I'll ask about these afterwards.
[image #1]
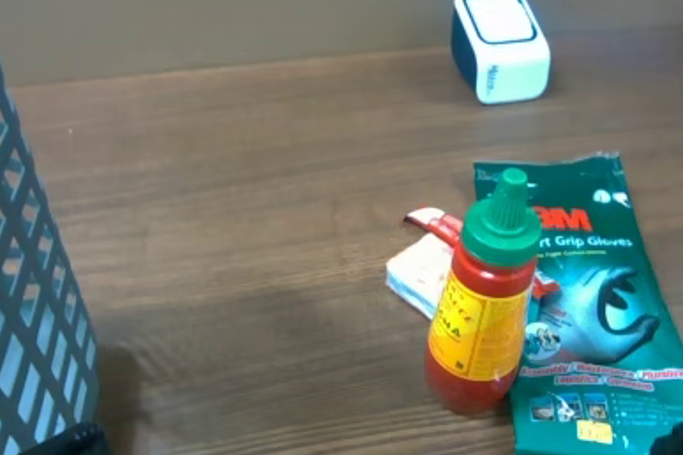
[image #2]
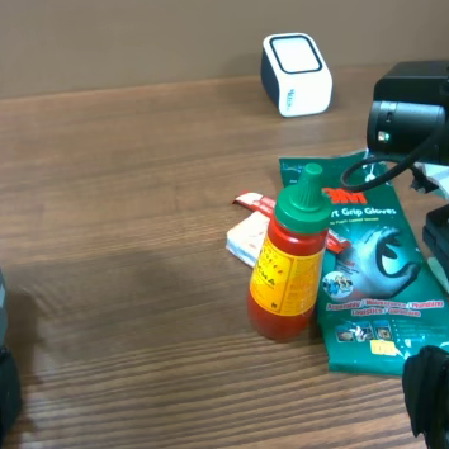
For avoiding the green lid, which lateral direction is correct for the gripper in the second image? left
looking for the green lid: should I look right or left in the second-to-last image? right
